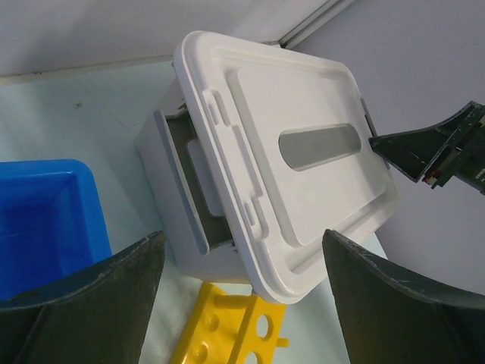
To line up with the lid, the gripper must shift right.
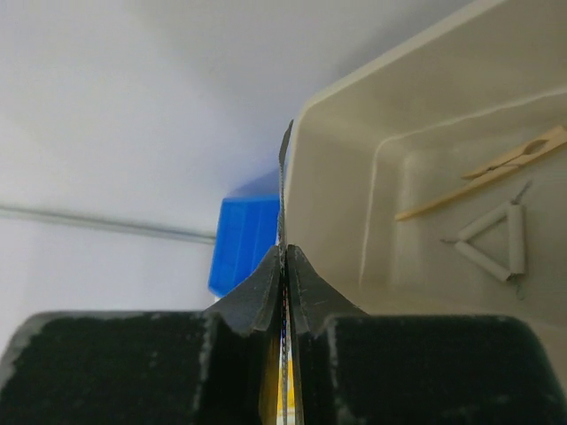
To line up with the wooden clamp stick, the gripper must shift right.
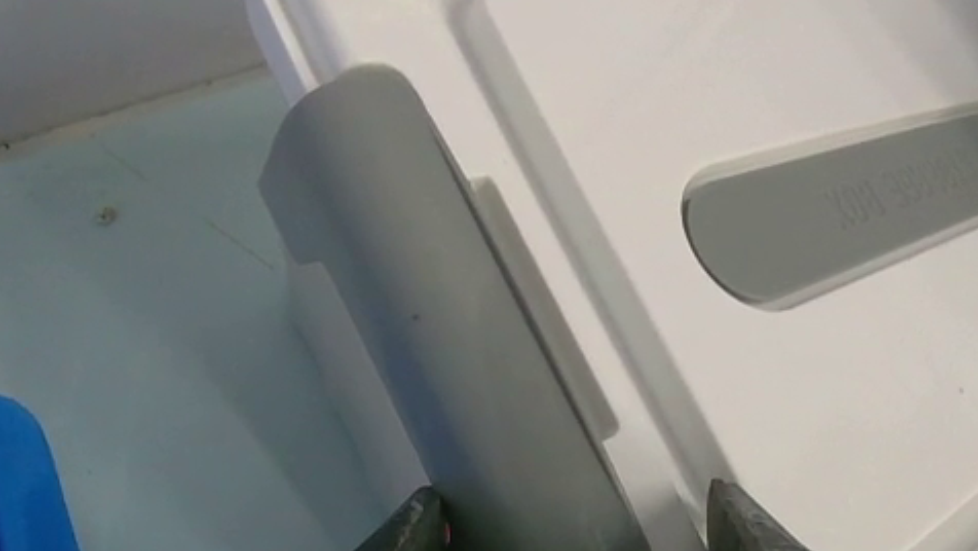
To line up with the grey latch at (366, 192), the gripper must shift left.
